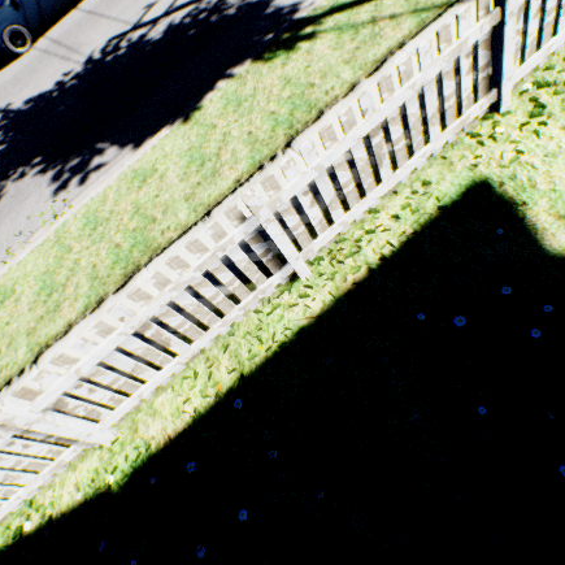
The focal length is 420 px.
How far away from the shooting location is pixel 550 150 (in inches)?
151

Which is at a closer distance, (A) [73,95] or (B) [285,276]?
(B) [285,276]

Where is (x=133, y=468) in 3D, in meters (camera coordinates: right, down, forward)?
(-1.39, 1.71, 3.85)

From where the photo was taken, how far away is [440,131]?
4.20m

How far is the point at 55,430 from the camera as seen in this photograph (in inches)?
137

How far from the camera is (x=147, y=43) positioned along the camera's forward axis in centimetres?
792

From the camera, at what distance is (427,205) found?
4011 millimetres

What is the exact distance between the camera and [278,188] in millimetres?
3244

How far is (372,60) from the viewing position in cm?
505

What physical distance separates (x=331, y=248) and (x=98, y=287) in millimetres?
2963

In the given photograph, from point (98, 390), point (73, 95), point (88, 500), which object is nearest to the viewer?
point (98, 390)

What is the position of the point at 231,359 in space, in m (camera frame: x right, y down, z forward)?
(-0.50, 0.73, 4.03)

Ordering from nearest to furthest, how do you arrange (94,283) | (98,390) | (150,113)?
1. (98,390)
2. (94,283)
3. (150,113)

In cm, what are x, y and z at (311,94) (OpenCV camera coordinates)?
(35, -240, 518)

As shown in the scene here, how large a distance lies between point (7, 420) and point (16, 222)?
4869mm

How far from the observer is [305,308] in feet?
13.1

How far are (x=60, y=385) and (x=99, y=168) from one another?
14.5 ft

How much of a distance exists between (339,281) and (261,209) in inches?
47.6

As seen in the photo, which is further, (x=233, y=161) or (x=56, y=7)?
(x=56, y=7)

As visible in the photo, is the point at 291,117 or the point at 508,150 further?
the point at 291,117

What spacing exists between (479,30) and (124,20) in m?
8.75

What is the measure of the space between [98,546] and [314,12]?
23.1ft

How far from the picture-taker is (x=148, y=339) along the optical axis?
14.4 ft
